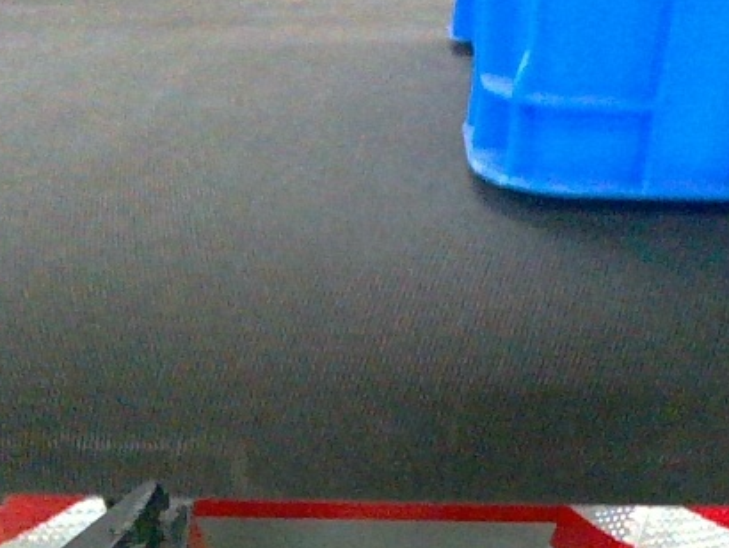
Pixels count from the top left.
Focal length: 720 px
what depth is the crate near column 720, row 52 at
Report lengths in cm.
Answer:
19.3
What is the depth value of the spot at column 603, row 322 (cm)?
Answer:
19.0
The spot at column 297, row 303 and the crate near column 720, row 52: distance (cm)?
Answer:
13.3
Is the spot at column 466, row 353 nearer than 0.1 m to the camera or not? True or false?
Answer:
False.
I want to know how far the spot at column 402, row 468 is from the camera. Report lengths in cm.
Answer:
18.8
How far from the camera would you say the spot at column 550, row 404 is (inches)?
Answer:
7.1
